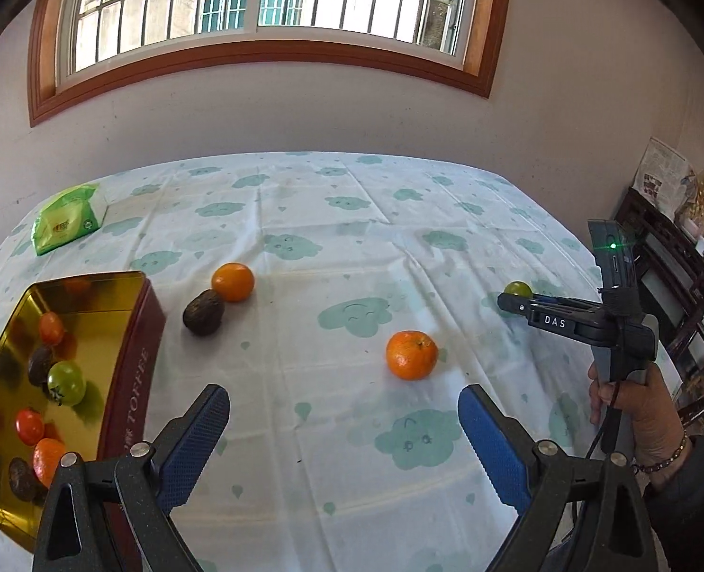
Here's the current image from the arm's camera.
Is the surface at column 270, row 166 in front of the surface at column 534, row 244, as seen from the camera?
No.
Length of the straight line joining the surface at column 336, row 215 and the surface at column 357, row 262?
approx 10.6 cm
how far away is the surface at column 549, row 232 from the camera in this shot
Depth: 50.4 cm.
